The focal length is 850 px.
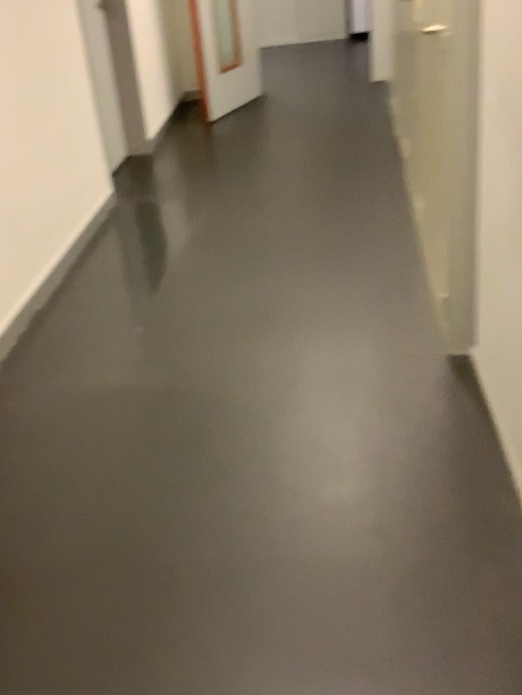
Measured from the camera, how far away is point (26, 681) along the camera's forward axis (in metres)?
1.75

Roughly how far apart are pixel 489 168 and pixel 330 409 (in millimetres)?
924

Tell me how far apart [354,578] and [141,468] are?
0.75 meters

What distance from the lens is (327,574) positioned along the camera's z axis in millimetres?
1962

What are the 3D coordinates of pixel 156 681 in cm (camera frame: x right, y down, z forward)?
(-21, 68, 172)

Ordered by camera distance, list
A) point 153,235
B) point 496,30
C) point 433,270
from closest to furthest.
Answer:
point 496,30, point 433,270, point 153,235

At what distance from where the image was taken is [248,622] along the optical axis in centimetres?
185

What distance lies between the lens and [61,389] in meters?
2.87

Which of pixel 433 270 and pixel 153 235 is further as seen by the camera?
pixel 153 235

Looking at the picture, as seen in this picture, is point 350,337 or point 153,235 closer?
point 350,337

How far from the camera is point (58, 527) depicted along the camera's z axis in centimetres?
220

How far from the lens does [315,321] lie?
10.4 ft

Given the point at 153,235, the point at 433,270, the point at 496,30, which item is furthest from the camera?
the point at 153,235

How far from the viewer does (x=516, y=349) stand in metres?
1.82

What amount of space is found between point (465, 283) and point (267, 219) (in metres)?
1.98

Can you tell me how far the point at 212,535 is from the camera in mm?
2124

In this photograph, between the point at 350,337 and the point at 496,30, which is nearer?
the point at 496,30

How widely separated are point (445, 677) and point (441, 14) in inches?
65.0

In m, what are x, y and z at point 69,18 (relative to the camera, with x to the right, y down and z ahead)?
(-1.00, -1.73, 4.41)

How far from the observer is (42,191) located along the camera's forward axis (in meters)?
3.89

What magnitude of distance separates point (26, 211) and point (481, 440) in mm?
2250

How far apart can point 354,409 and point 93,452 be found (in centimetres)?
80

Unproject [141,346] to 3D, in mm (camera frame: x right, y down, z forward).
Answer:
(-443, -6, 3115)
